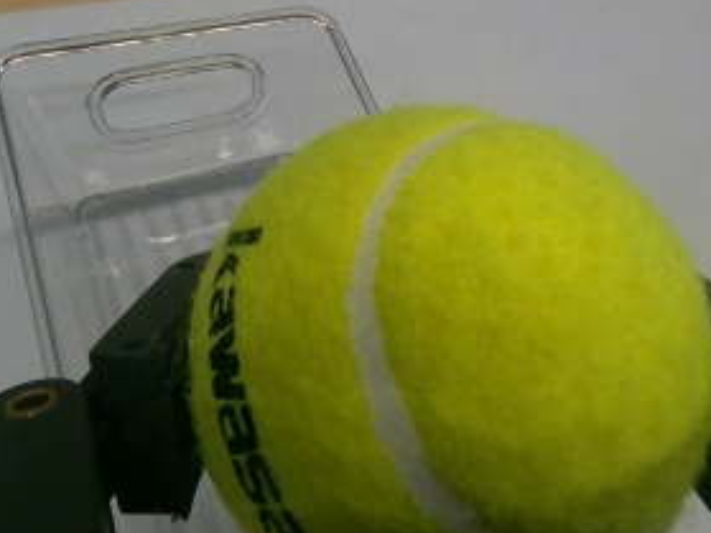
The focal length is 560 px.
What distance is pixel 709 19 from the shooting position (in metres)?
0.331

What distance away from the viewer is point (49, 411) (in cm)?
6.6

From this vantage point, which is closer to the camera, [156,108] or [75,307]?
[75,307]

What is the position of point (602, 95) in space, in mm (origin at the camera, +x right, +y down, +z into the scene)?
(131, -90, 291)

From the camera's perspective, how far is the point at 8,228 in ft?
0.711

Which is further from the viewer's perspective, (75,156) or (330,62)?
(330,62)

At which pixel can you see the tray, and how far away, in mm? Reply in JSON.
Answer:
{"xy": [82, 138], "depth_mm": 208}

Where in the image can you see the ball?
(462, 343)

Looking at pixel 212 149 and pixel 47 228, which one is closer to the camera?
pixel 47 228

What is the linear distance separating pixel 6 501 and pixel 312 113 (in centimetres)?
22.5

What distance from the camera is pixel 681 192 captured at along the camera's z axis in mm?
273

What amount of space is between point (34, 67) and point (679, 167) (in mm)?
285

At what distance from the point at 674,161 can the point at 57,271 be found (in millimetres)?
291

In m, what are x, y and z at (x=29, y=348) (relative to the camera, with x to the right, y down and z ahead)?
(-0.117, 0.029, 0.199)

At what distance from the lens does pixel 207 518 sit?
0.187 m

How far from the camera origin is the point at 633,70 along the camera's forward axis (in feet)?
0.993

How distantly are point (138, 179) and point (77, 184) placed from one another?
23mm

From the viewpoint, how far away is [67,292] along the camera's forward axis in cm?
21.0

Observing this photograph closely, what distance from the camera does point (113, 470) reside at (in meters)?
0.074
